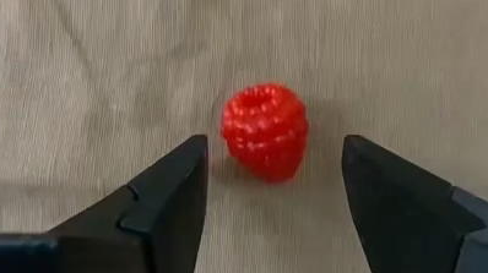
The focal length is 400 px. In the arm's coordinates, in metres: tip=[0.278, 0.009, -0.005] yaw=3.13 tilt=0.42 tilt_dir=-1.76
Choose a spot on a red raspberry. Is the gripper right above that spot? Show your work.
Red raspberry: at (264, 129)
Where the gripper would land: (283, 156)
Gap right in the picture ≈ -0.006 m
Gap up in the picture ≈ 0.008 m
Picture right, in the arm's axes = (cos(yaw), sin(yaw)) = (cos(3.13), sin(3.13)) = (-1.000, 0.012)
Picture up, in the arm's axes = (-sin(yaw), cos(yaw)) = (-0.012, -1.000)
Move = gap right × picture right + gap up × picture up = -0.006 × (-1.000, 0.012) + 0.008 × (-0.012, -1.000) = (0.006, -0.008) m
Target = tip + move = (0.278, 0.009) + (0.006, -0.008) = (0.284, 0.001) m
Distance to move = √(0.006² + (-0.008)²) = 0.010 m
Lined up (within 0.02 m)? 0.010 < 0.02, so yes
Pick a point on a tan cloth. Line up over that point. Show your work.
Tan cloth: at (440, 9)
Where the gripper would land: (283, 156)
Gap right in the picture ≈ 0.050 m
Gap up in the picture ≈ 0.045 m
Picture right, in the arm's axes = (cos(yaw), sin(yaw)) = (cos(3.13), sin(3.13)) = (-1.000, 0.012)
Picture up, in the arm's axes = (-sin(yaw), cos(yaw)) = (-0.012, -1.000)
Move = gap right × picture right + gap up × picture up = 0.050 × (-1.000, 0.012) + 0.045 × (-0.012, -1.000) = (-0.051, -0.044) m
Target = tip + move = (0.278, 0.009) + (-0.051, -0.044) = (0.227, -0.035) m
Distance to move = √((-0.051)² + (-0.044)²) = 0.067 m
Already lined up (within 0.02 m)? 0.067 ≥ 0.02, so no
